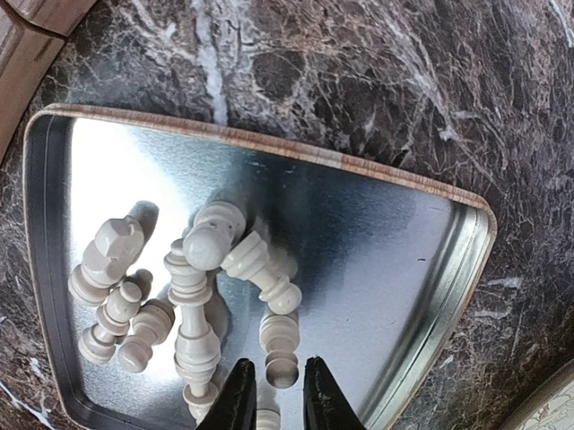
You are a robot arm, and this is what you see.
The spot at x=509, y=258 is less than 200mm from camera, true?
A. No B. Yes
B
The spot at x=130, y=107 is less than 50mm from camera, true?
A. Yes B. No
B
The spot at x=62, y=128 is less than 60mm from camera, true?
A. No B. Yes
A
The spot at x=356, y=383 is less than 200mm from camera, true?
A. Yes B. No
A
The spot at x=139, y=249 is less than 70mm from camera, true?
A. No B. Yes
A
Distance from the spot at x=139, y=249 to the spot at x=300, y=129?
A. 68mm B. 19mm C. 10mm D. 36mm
A
